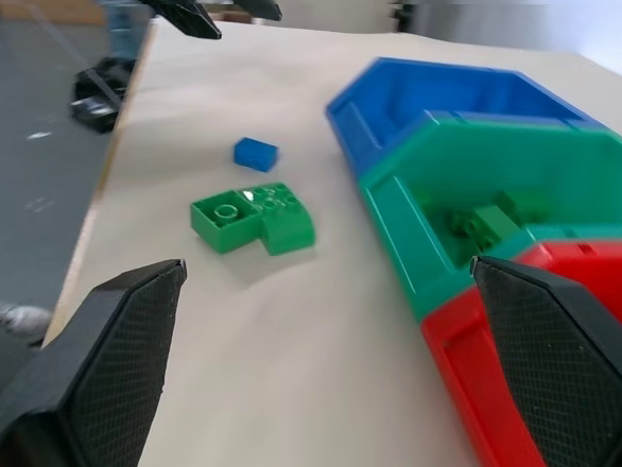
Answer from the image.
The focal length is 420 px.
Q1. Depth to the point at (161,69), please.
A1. 47.1 centimetres

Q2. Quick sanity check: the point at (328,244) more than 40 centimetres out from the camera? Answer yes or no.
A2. No

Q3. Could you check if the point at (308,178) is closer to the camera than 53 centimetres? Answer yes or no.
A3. Yes

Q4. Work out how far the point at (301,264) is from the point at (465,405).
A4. 12.1 centimetres

